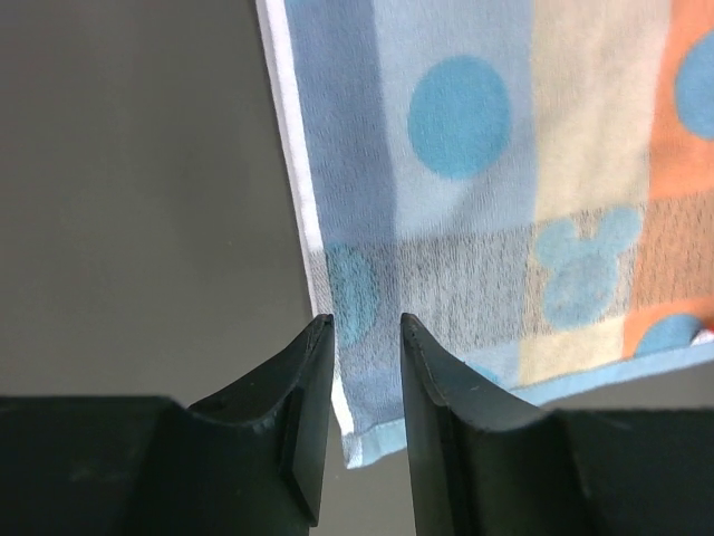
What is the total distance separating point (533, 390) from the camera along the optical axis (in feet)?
0.749

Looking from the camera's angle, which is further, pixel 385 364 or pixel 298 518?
pixel 385 364

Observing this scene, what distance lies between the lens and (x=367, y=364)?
205 millimetres

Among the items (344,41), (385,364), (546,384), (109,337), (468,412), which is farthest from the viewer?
(546,384)

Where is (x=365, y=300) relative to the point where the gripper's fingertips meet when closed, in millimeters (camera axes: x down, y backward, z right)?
(-5, -45, 0)

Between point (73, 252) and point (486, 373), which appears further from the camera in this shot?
point (486, 373)

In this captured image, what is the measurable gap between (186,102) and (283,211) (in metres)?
0.053

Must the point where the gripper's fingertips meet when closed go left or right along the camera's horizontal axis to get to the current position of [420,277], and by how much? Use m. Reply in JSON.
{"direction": "right", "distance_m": 0.025}

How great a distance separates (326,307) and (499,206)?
87 mm

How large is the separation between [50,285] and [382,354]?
0.140m

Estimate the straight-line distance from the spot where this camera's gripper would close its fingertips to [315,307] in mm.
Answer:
46

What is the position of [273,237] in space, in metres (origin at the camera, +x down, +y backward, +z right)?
(-0.013, -0.181, -0.037)

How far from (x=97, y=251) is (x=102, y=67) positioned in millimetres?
67

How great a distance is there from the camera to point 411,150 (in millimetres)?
177

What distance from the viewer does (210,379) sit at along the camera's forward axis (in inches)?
7.69

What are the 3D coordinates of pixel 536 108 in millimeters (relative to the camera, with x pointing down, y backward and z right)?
(-68, -183, 73)

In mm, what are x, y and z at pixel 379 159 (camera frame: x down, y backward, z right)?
(-44, -175, 7)

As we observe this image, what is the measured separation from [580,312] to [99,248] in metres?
0.220

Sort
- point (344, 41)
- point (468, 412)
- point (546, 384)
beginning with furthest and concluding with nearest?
1. point (546, 384)
2. point (344, 41)
3. point (468, 412)

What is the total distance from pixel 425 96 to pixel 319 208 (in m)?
0.061

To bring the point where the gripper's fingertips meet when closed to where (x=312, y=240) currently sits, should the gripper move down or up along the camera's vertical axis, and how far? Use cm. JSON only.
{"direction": "up", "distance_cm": 3.1}

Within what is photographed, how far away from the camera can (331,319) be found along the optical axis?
140 millimetres

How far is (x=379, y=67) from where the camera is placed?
0.536ft

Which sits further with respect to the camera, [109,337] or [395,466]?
[395,466]

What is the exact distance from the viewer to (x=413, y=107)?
172mm

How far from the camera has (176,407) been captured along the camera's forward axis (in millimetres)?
37

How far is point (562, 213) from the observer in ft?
0.647
